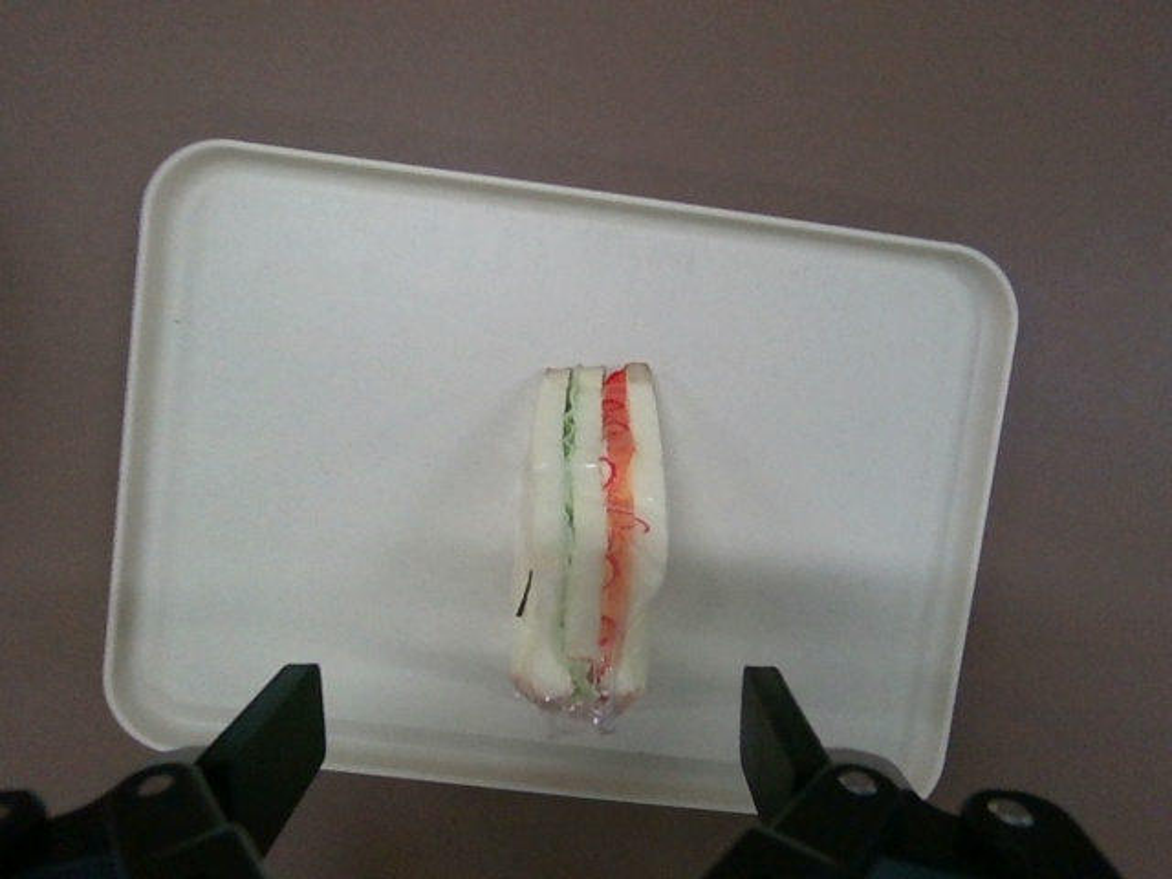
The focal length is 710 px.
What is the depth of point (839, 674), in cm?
33.0
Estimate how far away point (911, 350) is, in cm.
32.1
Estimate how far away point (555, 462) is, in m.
0.278
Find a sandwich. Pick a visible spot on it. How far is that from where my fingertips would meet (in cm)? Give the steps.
Where the fingertips would meet: at (538, 676), depth ≈ 16.3 cm
Sandwich: at (590, 539), depth ≈ 25.3 cm
Ahead = object depth - fingertip depth = 25.3 - 16.3 = 9.0 cm
Right of the fingertips ≈ 1.2 cm
Down from the fingertips ≈ -2.0 cm
Distance = √(ahead² + right² + down²) = √(9.0² + 1.2² + (-2.0)²) = 9.3 cm
